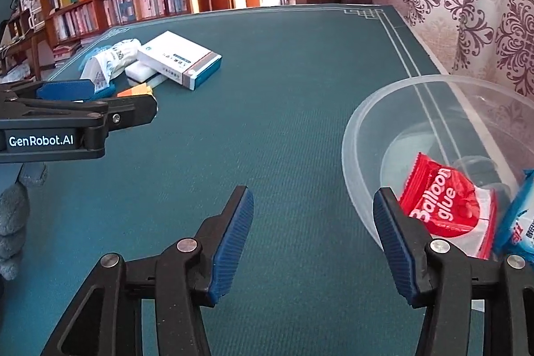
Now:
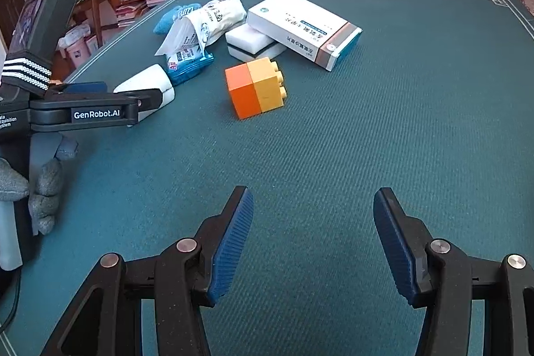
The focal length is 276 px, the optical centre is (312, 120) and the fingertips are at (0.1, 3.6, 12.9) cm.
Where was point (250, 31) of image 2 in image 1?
[140, 66]
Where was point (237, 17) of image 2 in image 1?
[135, 55]
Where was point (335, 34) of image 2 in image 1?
[197, 61]
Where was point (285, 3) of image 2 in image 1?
[165, 41]
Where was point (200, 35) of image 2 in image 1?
[106, 71]
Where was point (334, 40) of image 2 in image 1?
[195, 66]
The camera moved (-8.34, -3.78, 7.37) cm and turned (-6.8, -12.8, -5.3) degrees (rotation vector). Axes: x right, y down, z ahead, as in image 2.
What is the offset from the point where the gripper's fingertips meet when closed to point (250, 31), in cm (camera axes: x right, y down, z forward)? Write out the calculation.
Same point in image 1: (140, 66)
Lens distortion: too large to triangulate
Depth ≈ 26.7 cm
Right of the camera ≈ -6.3 cm
Down from the camera ≈ -9.1 cm
Offset = (right, down, depth) - fingertips = (-6.3, -9.1, 26.7) - (0.1, 3.6, 12.9) = (-6.4, -12.7, 13.8) cm
Is that point where the fingertips would close? no
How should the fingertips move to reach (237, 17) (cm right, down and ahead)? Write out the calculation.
Same point in image 1: (135, 55)
Lens distortion: too large to triangulate
Depth ≈ 31.1 cm
Right of the camera ≈ -9.1 cm
Down from the camera ≈ -12.5 cm
Offset = (right, down, depth) - fingertips = (-9.1, -12.5, 31.1) - (0.1, 3.6, 12.9) = (-9.2, -16.1, 18.2) cm
Is that point where the fingertips would close? no
